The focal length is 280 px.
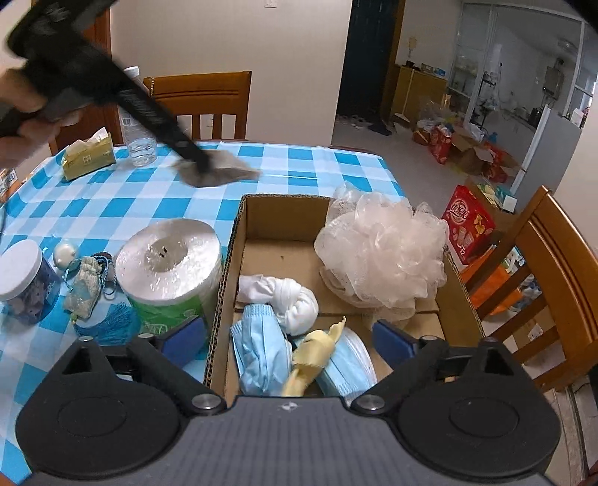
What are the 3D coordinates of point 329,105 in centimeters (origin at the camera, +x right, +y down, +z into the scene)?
(28.5, -111.9, 183.4)

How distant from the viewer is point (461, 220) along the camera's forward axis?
1.487 metres

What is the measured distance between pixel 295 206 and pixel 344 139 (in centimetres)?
256.2

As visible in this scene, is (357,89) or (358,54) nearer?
(358,54)

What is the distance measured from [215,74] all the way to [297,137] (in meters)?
1.349

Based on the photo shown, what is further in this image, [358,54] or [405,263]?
[358,54]

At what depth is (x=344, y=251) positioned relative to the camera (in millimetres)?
248

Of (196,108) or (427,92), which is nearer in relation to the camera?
(196,108)

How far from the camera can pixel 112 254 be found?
342 mm

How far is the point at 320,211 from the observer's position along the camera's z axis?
1.114 ft

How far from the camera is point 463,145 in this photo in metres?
2.312

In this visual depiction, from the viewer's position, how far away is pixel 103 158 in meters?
0.498

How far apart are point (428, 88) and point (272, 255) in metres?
3.661

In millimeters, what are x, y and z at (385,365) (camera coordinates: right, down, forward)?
(97, 111, 257)

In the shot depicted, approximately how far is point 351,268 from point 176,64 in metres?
2.106

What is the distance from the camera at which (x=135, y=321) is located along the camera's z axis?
0.276 metres

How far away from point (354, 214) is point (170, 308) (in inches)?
7.53

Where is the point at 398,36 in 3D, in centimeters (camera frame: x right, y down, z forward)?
(138.8, -281.2, 253.4)

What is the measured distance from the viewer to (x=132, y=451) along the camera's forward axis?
39 millimetres

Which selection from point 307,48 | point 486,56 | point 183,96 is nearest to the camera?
point 183,96

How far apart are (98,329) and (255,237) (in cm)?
23.3

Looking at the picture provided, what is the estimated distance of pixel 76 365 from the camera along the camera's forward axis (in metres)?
0.068

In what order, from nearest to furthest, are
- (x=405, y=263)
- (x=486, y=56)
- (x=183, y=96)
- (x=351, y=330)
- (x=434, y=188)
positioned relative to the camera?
(x=405, y=263) < (x=351, y=330) < (x=183, y=96) < (x=434, y=188) < (x=486, y=56)
